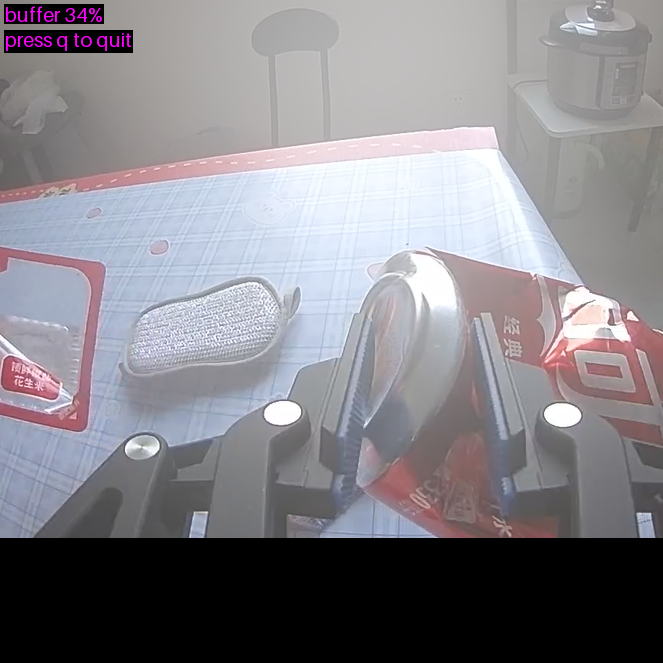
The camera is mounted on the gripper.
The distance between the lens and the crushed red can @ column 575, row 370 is 4.4 in.
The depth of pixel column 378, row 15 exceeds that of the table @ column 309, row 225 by 27.8 in.
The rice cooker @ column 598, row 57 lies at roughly 35.3 in from the camera.
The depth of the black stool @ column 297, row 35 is 42.6 in.
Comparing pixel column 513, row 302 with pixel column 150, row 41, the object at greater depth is pixel column 150, row 41.
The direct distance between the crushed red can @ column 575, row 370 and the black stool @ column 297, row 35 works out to 45.6 in.
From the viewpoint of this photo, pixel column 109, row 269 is 20.9 in away.
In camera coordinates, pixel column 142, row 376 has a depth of 14.9 in.
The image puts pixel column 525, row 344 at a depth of 4.7 in.
